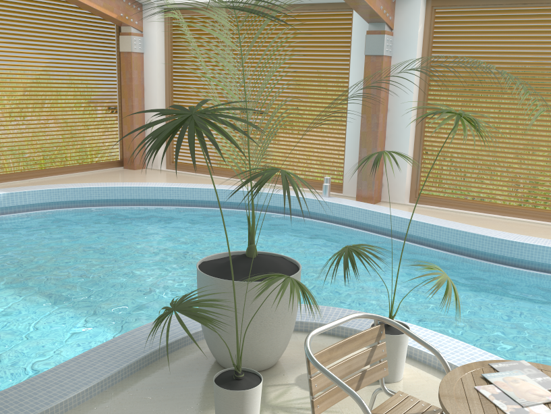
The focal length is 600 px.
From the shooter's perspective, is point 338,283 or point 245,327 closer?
point 245,327

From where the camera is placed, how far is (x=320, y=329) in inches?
102

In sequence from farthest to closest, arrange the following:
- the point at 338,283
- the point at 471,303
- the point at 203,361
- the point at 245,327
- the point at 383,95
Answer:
the point at 383,95 > the point at 338,283 > the point at 471,303 > the point at 203,361 > the point at 245,327

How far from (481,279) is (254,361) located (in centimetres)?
374

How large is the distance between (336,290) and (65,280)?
2741mm

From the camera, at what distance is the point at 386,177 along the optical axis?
9237 millimetres

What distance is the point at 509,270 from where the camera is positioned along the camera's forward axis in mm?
6856

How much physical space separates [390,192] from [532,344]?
4.60 metres

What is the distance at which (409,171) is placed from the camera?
9153 mm

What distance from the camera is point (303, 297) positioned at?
2.90 meters

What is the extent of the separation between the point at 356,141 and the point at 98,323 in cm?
554

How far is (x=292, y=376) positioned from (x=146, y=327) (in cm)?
114

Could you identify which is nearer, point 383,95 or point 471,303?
point 471,303

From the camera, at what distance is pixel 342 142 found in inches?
397

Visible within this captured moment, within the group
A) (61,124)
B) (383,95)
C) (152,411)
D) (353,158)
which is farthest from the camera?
(61,124)

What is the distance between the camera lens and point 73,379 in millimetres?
3424

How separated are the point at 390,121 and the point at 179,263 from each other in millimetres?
4109

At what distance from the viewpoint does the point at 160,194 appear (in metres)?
9.62

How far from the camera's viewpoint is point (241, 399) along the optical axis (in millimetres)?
2870

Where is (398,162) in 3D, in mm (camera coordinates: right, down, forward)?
(1883, -678, 9087)

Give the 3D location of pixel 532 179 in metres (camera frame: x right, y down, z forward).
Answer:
(3.70, -0.40, 8.52)

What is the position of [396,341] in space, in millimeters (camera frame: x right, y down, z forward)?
(727, 808, 3556)

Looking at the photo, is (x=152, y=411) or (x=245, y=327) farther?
(x=245, y=327)
